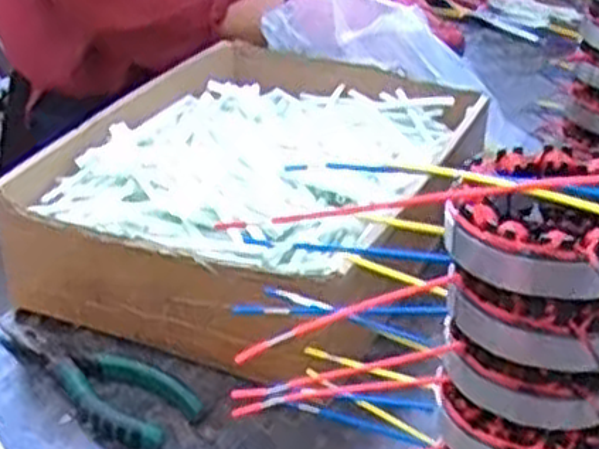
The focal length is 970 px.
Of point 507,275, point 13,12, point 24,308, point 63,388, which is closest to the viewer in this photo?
point 507,275

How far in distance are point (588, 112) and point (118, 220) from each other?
372mm

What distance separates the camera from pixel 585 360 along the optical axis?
366 mm

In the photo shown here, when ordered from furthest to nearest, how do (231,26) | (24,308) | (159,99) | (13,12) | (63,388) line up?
(13,12) > (231,26) > (159,99) > (24,308) > (63,388)

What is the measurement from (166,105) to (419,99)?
7.93 inches

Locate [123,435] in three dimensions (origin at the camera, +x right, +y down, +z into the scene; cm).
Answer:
(-9.6, 11.6, 53.4)

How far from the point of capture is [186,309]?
1.894 ft

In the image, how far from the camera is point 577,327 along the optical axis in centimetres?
37.1

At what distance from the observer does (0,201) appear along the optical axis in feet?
1.97

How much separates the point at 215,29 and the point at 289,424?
471 mm

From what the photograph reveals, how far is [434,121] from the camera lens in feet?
2.50

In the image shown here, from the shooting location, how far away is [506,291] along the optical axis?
38.3 cm

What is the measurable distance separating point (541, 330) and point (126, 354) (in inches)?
11.82

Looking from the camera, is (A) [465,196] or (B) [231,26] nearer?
(A) [465,196]

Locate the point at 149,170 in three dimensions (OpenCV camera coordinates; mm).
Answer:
(-97, -35, 629)

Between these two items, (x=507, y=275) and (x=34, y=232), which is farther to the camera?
(x=34, y=232)

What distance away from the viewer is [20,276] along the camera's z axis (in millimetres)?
637

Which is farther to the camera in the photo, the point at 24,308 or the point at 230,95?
the point at 230,95

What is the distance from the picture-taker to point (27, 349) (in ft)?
1.97

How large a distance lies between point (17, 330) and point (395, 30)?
36.5 centimetres

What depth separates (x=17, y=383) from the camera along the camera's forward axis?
584 millimetres

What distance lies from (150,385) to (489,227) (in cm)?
27.5

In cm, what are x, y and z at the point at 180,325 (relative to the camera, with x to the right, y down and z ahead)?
(-7.1, 6.0, 57.8)
